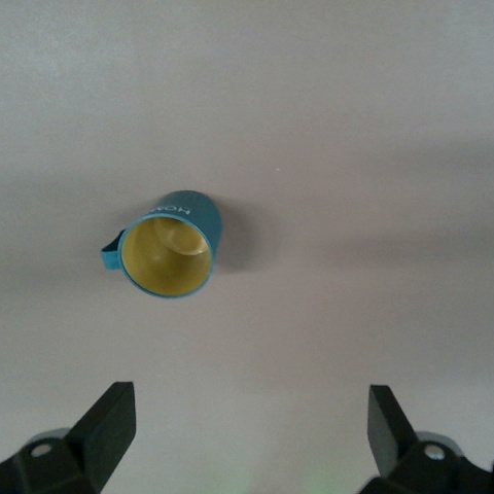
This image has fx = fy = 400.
**Question:** How far left/right must the TCP travel to sit in line with the cup at (168, 245)? A rough figure will do.
**Answer:** 113 millimeters to the left

**Question:** up or down in the cam view to aim at the cup at (168, 245)
**Answer:** up

**Question:** if the hand moves 160 millimeters straight ahead, does it still fall short of the cup at (168, 245)
Answer yes or no.
**Answer:** yes

